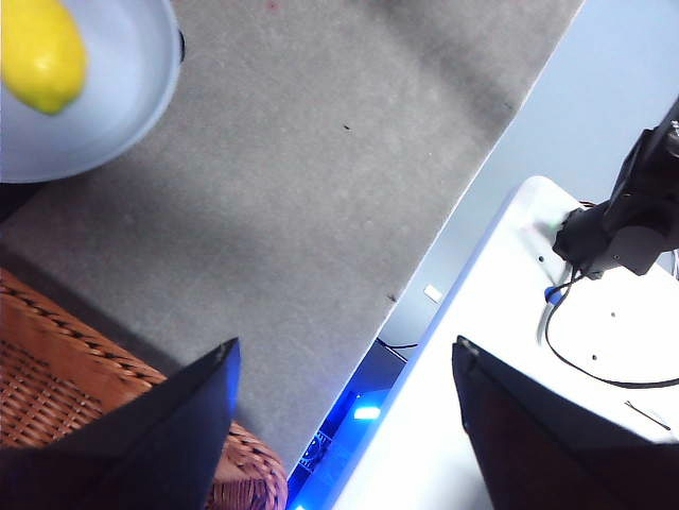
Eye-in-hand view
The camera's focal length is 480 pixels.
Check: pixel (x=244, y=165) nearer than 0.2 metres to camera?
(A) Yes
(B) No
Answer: (B) No
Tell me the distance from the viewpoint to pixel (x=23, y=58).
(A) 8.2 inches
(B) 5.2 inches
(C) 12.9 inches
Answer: (C) 12.9 inches
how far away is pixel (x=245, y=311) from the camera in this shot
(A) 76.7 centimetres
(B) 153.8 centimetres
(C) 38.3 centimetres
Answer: (C) 38.3 centimetres
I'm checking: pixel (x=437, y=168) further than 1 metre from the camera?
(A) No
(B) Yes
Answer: (A) No
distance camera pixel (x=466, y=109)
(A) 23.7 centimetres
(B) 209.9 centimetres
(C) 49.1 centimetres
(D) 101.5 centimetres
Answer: (C) 49.1 centimetres
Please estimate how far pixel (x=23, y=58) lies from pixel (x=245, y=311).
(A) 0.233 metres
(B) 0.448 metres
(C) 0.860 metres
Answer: (A) 0.233 metres
